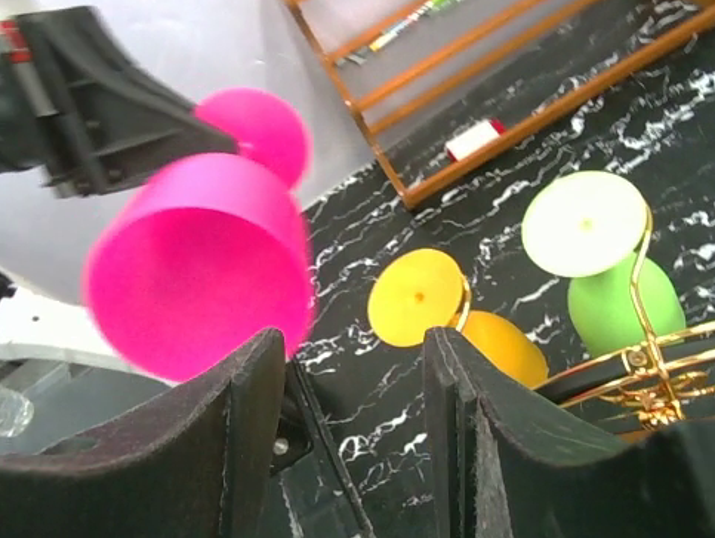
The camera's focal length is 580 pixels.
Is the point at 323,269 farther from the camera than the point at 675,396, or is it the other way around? The point at 323,269.
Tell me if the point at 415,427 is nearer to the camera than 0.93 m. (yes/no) Yes.
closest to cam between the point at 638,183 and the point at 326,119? The point at 638,183.
